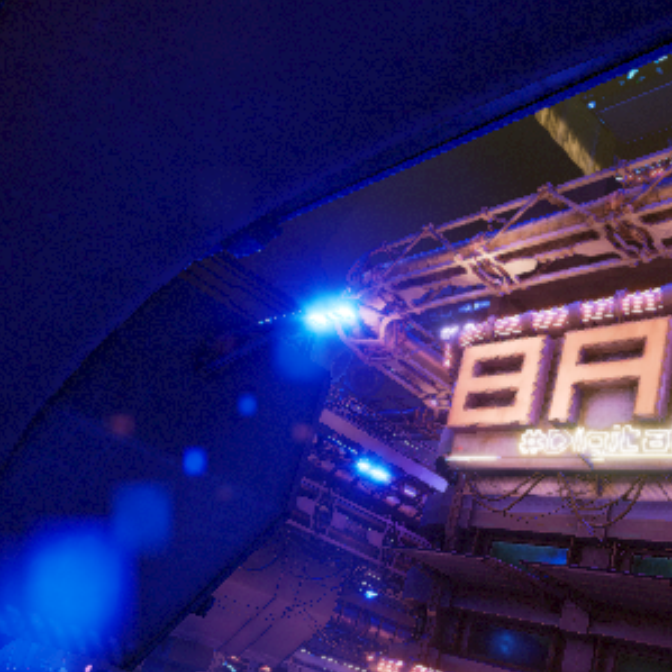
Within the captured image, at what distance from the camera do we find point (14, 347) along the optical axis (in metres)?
7.74

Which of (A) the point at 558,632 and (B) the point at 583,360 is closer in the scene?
(A) the point at 558,632

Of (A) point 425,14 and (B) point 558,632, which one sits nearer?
(A) point 425,14

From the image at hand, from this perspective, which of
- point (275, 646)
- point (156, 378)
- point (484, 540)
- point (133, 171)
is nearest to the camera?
point (133, 171)

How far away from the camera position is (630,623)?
21.5m

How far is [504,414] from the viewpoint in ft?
86.1

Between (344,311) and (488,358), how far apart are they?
64.5ft

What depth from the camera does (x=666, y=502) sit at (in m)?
22.8

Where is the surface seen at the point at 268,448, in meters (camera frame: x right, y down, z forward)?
(-1.19, 1.95, 12.03)

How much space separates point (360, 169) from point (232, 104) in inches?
70.7

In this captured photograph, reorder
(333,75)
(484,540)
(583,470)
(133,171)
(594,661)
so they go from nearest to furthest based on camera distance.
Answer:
(333,75)
(133,171)
(594,661)
(583,470)
(484,540)

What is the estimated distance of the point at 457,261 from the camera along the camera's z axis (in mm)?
28366

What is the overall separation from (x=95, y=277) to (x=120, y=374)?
3394mm

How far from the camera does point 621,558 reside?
23.2 m

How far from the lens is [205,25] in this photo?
4.78 m

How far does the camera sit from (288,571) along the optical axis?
33.7 m

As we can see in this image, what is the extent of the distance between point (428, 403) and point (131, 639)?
1187 inches

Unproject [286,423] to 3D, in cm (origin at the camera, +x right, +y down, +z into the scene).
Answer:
(-91, 157, 1238)

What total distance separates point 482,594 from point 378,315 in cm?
1457

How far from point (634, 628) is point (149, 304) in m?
17.9

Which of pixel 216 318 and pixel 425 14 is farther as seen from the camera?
pixel 216 318

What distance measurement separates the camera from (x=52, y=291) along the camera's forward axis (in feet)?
23.9

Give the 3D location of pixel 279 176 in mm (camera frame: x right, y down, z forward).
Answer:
(-491, -1230, 5944)
